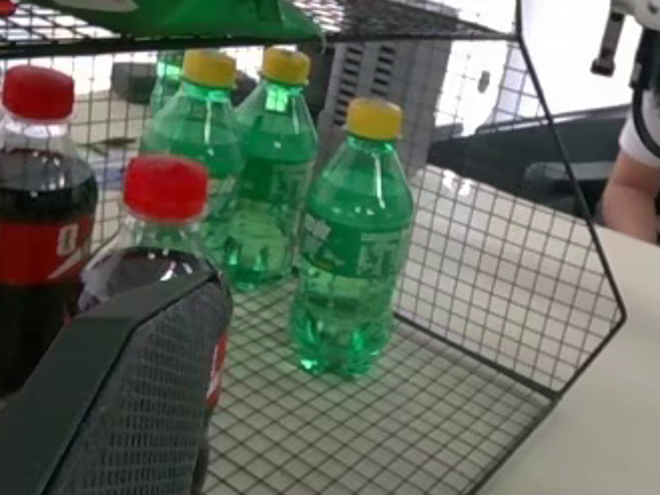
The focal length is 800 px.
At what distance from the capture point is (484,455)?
16.08 inches

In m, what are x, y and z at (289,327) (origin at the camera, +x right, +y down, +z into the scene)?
(-0.022, 0.045, 0.448)

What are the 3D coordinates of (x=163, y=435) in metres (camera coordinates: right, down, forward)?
(-0.017, 0.020, 0.084)

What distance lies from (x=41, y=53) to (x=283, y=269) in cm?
33.2

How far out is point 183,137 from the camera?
1.399ft

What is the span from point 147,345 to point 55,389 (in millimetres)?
11

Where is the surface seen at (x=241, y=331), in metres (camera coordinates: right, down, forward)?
(-0.051, 0.050, 0.471)

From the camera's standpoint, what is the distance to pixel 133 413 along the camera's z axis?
0.076 m

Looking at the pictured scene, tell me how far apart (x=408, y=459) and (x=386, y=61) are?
362 mm

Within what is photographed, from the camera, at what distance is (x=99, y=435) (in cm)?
6.8

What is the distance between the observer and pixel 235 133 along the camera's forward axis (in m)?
0.446

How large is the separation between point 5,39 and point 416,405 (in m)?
0.308

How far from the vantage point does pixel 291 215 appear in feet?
1.641

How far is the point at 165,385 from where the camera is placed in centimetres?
8.5

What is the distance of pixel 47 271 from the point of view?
35.7 centimetres

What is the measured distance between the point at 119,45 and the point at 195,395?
139 mm

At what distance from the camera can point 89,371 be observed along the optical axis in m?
0.073

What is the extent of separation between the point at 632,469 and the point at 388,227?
0.188 m
